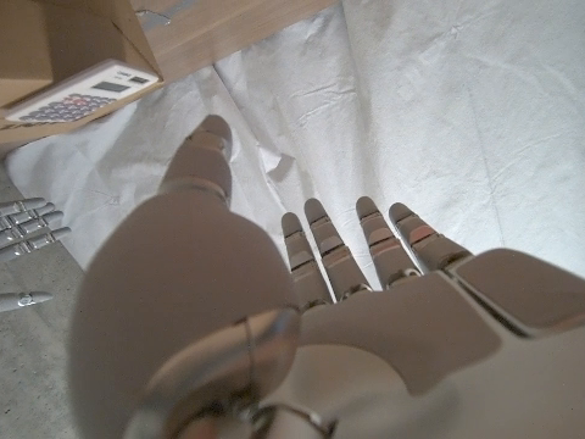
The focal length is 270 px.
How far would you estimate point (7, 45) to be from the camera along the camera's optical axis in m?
0.165

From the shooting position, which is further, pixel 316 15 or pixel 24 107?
pixel 316 15

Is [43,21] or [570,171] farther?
[570,171]

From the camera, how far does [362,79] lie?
1.869 ft

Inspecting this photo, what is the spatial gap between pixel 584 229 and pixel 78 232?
134.3 cm

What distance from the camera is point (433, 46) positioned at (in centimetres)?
51.9

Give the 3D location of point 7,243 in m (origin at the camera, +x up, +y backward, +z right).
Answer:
(-0.033, -0.424, -0.423)

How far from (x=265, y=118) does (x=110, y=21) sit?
0.446 metres

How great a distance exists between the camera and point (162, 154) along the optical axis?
0.740 m

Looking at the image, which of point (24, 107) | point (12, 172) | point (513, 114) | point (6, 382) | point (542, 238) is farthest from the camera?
point (12, 172)

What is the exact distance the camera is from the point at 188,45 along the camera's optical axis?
0.474 meters

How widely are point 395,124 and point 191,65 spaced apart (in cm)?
44.3

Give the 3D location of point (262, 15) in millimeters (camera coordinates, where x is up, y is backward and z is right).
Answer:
(312, -464, -49)

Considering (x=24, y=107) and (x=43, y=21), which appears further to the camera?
(x=24, y=107)

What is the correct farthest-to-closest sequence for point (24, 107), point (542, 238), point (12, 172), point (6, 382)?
1. point (12, 172)
2. point (6, 382)
3. point (542, 238)
4. point (24, 107)

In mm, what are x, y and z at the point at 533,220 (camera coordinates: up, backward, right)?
(-2, -591, 548)

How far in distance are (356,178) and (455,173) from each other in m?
0.218

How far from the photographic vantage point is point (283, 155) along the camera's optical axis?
2.210 feet

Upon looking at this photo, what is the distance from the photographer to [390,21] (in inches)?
20.36

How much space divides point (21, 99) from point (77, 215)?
31.77 inches

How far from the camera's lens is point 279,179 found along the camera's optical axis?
680 mm

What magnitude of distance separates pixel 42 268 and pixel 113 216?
25.2 cm

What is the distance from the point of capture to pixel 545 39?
1.554 ft
